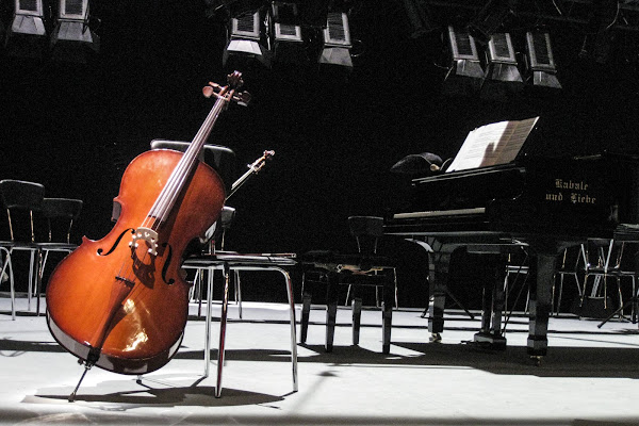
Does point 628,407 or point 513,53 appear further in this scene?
point 513,53

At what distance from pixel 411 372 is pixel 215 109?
4.95 ft

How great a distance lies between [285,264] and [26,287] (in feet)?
19.6

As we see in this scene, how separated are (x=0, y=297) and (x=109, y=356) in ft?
17.7

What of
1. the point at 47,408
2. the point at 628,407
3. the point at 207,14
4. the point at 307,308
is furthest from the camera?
the point at 207,14

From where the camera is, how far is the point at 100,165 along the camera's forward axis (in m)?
7.54

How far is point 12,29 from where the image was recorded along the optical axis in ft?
21.8

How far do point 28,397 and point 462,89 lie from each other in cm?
647

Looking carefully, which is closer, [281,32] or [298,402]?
[298,402]

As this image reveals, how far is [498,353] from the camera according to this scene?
4035 mm

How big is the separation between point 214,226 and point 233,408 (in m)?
1.22

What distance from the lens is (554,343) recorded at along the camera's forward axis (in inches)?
188

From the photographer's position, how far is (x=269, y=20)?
730 centimetres

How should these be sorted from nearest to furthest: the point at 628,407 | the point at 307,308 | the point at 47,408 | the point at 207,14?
the point at 47,408 < the point at 628,407 < the point at 307,308 < the point at 207,14

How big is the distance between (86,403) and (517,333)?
161 inches

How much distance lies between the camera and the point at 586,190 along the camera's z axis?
11.9 ft

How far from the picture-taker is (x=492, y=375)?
317cm

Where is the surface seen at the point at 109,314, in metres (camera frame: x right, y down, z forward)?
(-0.58, 0.28, 1.94)

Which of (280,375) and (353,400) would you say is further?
(280,375)

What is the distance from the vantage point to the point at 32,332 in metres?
3.89

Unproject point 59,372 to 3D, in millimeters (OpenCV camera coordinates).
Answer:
(-990, 606, 2688)

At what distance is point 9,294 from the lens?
7082 millimetres

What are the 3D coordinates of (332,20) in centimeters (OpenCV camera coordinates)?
(14, -200, 736)
